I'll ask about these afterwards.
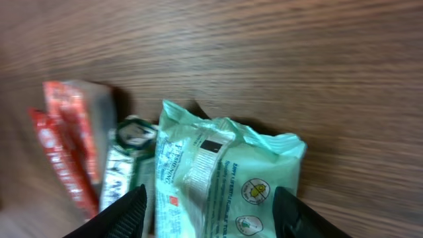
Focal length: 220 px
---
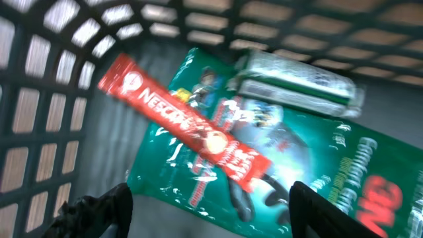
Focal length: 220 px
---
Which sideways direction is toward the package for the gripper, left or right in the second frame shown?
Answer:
Right.
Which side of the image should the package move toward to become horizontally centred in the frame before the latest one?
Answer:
Right.
